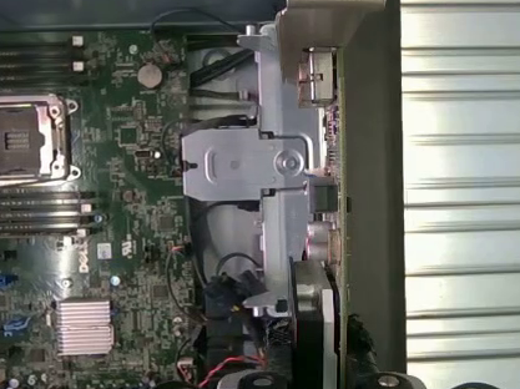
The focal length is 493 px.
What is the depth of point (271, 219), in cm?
34.0
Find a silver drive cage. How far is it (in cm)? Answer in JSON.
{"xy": [260, 160], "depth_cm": 33.6}
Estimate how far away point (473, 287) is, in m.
0.436
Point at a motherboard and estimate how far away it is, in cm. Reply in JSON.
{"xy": [136, 117], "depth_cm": 41.3}
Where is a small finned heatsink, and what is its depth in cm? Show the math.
Pixel: (85, 329)
Edge pixels: (57, 329), (113, 326)
Size in pixels = √((113 - 57)² + (329 - 326)²) = 56 px
Actual size ≈ 4.7 cm
Distance = focal length × actual size / size in pixels = 493 × 4.7 / 56 = 41.4 cm
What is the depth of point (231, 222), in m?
0.429
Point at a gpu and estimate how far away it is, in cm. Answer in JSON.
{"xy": [313, 322], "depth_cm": 13.3}
